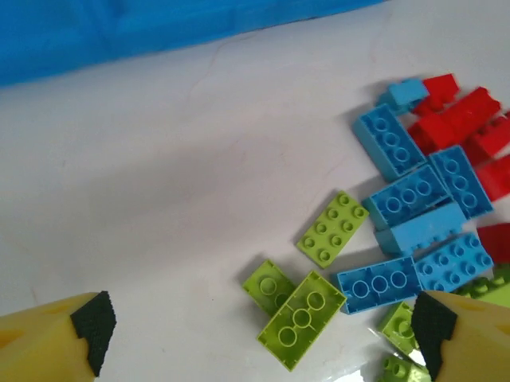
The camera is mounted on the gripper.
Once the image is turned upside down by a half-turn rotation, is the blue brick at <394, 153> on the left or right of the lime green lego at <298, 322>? Left.
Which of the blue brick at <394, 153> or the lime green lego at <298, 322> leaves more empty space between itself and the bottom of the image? The blue brick.
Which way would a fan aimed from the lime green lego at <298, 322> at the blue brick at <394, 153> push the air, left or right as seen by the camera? Right.
